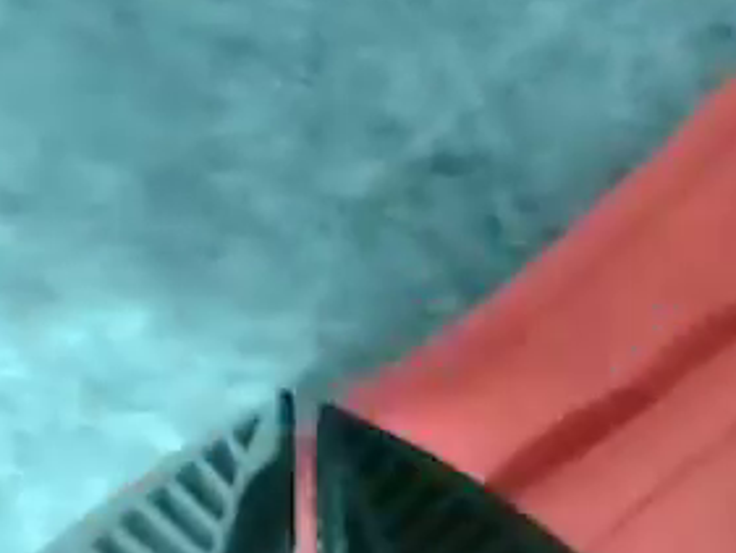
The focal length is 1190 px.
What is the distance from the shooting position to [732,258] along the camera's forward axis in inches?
5.76

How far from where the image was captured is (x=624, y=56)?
0.445 ft

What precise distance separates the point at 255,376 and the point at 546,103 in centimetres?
5.0

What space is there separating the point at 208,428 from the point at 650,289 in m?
0.06

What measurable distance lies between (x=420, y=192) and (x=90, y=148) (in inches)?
1.54

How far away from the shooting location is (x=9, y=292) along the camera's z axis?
14.7 cm

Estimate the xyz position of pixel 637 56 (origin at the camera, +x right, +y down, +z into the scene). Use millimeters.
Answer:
(31, -25, 136)

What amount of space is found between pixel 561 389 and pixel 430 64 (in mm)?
44

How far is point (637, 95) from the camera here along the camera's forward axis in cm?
13.8

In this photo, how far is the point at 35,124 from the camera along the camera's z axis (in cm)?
13.7

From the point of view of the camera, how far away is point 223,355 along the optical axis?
15.1cm

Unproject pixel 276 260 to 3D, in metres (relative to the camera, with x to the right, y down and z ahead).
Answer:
(-0.011, -0.002, 0.146)

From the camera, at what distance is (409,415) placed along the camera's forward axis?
0.15m

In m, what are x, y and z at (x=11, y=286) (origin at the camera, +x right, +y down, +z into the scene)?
(-0.044, 0.001, 0.146)

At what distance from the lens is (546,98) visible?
0.14m

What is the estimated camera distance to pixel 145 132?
138mm

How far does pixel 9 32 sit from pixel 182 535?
0.200ft

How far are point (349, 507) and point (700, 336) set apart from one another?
53 mm
